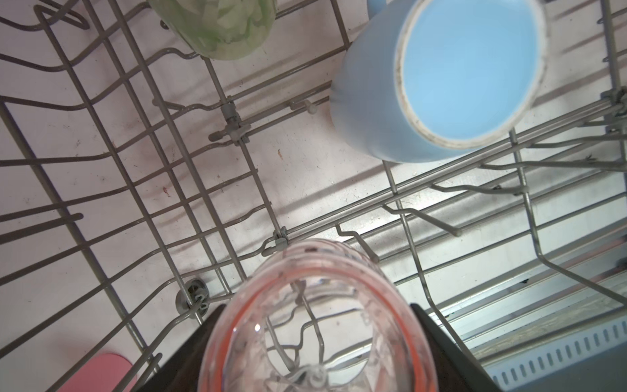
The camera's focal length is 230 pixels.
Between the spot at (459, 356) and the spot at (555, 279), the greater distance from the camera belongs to the spot at (555, 279).
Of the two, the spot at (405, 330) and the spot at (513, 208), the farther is the spot at (513, 208).
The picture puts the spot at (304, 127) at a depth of 21.4 centimeters.
